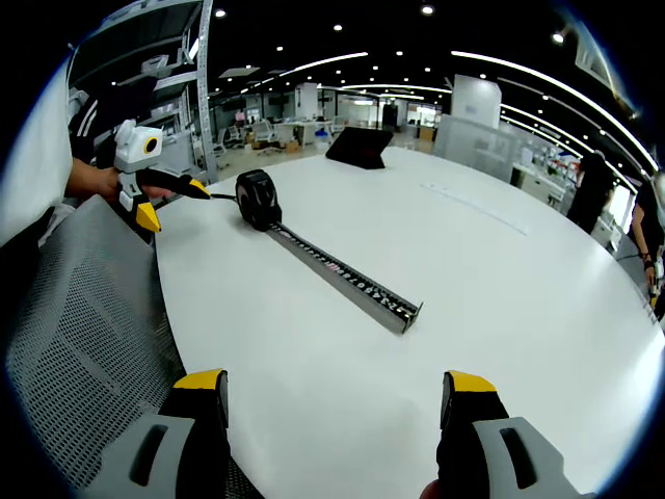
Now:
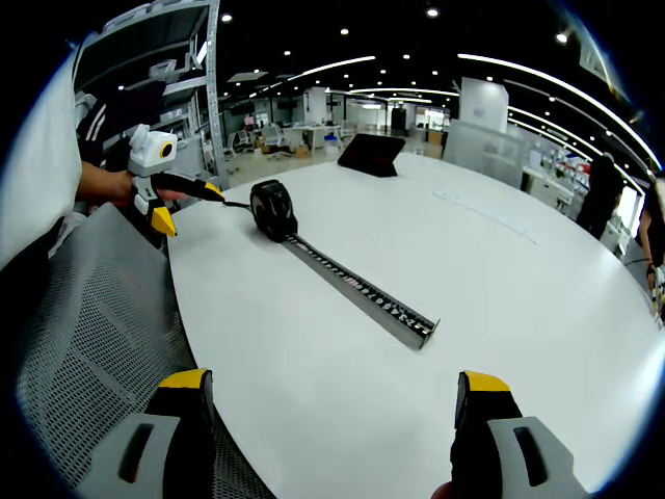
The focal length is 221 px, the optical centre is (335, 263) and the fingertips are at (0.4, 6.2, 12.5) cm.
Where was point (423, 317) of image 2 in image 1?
[405, 300]
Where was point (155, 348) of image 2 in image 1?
[142, 341]
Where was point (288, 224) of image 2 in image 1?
[272, 212]
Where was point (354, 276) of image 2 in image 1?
[336, 261]
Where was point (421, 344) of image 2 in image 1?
[403, 328]
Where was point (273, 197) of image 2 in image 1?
[257, 185]
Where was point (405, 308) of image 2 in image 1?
[387, 291]
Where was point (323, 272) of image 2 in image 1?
[306, 259]
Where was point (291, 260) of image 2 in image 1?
[275, 248]
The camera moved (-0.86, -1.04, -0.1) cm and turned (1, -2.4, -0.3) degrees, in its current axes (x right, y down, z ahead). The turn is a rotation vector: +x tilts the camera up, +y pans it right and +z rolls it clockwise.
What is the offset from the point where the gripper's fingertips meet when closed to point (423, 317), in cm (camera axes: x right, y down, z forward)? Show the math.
In image 1: (405, 300)
Lens distortion: too large to triangulate
Depth ~ 18.8 cm
Right of the camera ~ 8.1 cm
Down from the camera ~ 4.9 cm
From the fingertips = (right, down, depth) - fingertips = (8.1, 4.9, 18.8) - (0.4, 6.2, 12.5) = (7.7, -1.3, 6.3) cm
Between the fingers? no
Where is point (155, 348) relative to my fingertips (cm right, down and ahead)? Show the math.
In image 1: (142, 341)
Lens distortion: too large to triangulate
Depth ~ 15.5 cm
Right of the camera ~ -18.2 cm
Down from the camera ~ 8.6 cm
From the fingertips = (right, down, depth) - fingertips = (-18.2, 8.6, 15.5) - (0.4, 6.2, 12.5) = (-18.6, 2.4, 3.0) cm
Between the fingers? no
